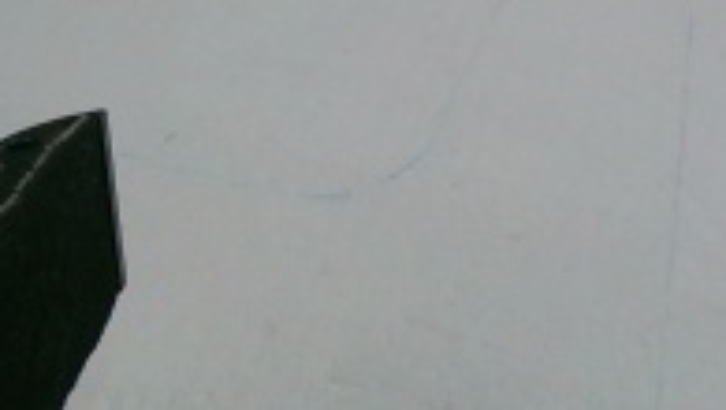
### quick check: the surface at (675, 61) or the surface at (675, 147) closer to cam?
The surface at (675, 147) is closer.

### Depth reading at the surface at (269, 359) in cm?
The depth is 18.0 centimeters.

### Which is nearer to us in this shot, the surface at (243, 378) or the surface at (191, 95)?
The surface at (243, 378).

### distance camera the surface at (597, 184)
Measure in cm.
I'd say 22.7 centimeters.

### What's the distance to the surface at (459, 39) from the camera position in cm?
Roughly 29.3 centimeters from the viewpoint.

